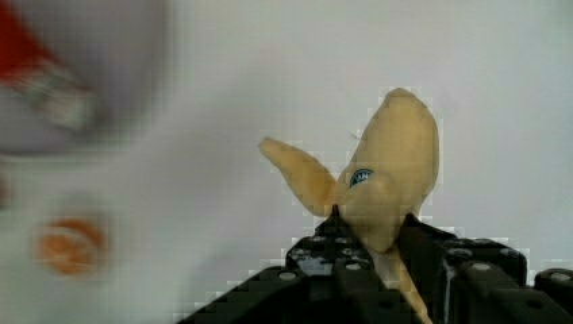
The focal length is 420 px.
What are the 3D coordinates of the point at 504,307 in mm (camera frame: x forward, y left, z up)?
(92, -46, -33)

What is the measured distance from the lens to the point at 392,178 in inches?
6.72

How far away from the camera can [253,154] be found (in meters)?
0.343

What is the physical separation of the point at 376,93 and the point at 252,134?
0.108 metres

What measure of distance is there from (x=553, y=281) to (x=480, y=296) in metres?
0.022

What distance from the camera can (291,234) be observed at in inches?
13.32

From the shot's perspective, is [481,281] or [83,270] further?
[83,270]

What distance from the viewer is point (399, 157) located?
6.86 inches

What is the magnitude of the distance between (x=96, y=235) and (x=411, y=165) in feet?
0.919

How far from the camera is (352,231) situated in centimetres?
14.6

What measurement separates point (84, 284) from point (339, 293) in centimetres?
32.1

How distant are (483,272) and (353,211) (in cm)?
6.2

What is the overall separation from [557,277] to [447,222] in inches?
8.99

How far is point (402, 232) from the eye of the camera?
0.163m

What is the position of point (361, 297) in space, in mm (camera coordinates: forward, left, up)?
(89, -15, -30)

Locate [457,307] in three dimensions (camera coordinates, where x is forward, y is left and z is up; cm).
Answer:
(12.2, -4.8, -4.4)

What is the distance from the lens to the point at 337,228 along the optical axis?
0.482ft

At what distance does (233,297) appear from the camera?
0.100m

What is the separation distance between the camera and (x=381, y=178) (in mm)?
169

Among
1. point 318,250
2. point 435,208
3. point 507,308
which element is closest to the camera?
point 507,308

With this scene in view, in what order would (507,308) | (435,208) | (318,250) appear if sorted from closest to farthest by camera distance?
1. (507,308)
2. (318,250)
3. (435,208)

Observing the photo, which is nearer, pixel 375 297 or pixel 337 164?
pixel 375 297

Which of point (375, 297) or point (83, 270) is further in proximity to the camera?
point (83, 270)
